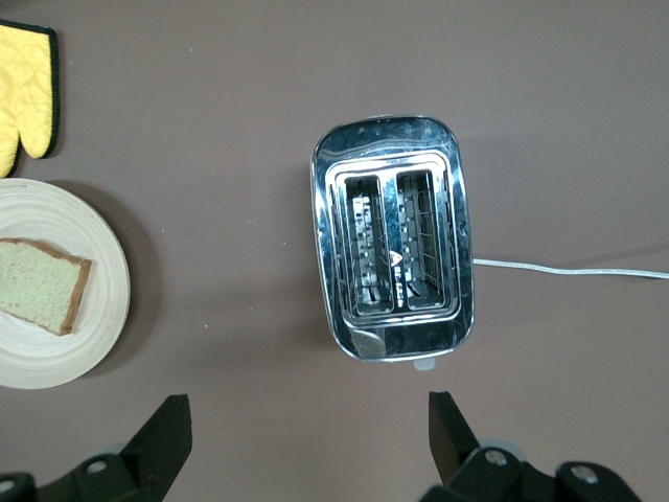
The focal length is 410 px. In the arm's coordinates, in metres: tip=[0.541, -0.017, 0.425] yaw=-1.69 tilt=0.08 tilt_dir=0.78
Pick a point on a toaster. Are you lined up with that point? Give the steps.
Toaster: pixel (389, 199)
Going straight down, the gripper lands at: (338, 293)
Offset right in the picture ≈ 0.052 m
Offset up in the picture ≈ 0.096 m
Picture right, in the arm's axes = (cos(yaw), sin(yaw)) = (cos(-1.69), sin(-1.69)) = (-0.119, -0.993)
Picture up, in the arm's axes = (-sin(yaw), cos(yaw)) = (0.993, -0.119)
Move = offset right · picture right + offset up · picture up = 0.052 · (-0.119, -0.993) + 0.096 · (0.993, -0.119) = (0.089, -0.063) m
Goal = tip + move = (0.541, -0.017) + (0.089, -0.063) = (0.630, -0.080) m
Distance to move = √(0.089² + (-0.063)²) = 0.109 m
Lined up (within 0.02 m)? 0.109 ≥ 0.02, so no
